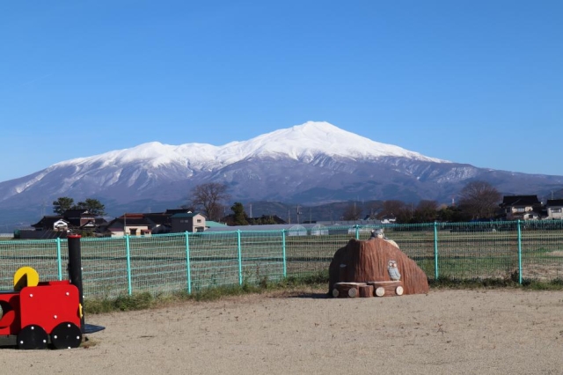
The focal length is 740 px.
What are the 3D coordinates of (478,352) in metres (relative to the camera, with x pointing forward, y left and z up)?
(9.98, -2.66, -2.22)

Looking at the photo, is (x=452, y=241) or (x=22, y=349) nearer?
(x=22, y=349)

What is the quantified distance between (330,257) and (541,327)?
12994 mm

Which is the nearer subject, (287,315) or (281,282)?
(287,315)

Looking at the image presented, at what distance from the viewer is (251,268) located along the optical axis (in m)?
20.8

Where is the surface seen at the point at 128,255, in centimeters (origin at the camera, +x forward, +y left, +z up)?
(1675, 345, -154)

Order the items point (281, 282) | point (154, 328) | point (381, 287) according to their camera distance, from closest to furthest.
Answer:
point (154, 328), point (381, 287), point (281, 282)

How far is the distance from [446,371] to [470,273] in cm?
1151

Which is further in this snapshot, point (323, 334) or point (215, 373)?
point (323, 334)

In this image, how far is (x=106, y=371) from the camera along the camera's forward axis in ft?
30.6

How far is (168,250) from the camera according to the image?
1983 centimetres

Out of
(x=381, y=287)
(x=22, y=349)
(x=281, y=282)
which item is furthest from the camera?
(x=281, y=282)

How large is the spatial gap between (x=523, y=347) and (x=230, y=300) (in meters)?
8.35

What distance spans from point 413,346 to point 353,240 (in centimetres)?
704

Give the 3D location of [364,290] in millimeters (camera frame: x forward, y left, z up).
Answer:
(16719, -1876, -2332)

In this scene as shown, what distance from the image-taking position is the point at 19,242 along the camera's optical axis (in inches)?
630

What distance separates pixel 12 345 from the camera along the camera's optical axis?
35.9ft

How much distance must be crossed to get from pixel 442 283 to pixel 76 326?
10900 millimetres

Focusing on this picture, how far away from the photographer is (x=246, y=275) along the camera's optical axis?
20.3 m

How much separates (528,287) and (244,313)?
24.8ft

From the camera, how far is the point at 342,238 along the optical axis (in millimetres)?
26031

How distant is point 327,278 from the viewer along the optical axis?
67.0 ft

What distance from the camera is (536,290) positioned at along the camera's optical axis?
1773 cm
